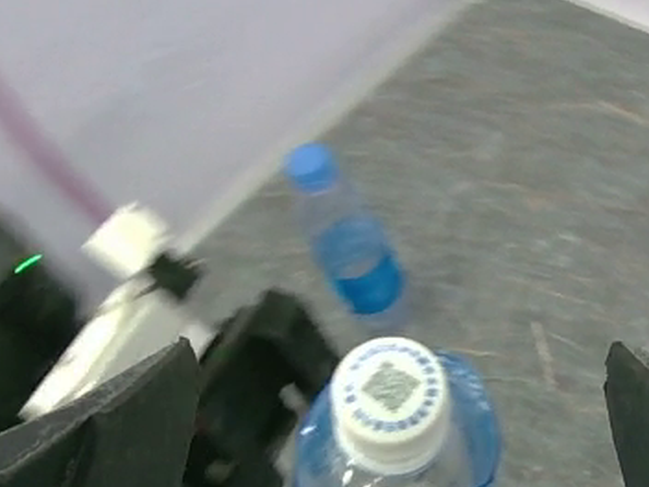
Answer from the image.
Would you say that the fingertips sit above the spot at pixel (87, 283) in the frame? No.
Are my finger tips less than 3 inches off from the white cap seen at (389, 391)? yes
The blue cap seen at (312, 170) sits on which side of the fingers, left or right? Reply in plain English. Left, judging by the image.
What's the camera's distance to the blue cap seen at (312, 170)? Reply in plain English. It's roughly 20.1 inches from the lens.
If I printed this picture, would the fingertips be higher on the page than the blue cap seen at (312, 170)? No.
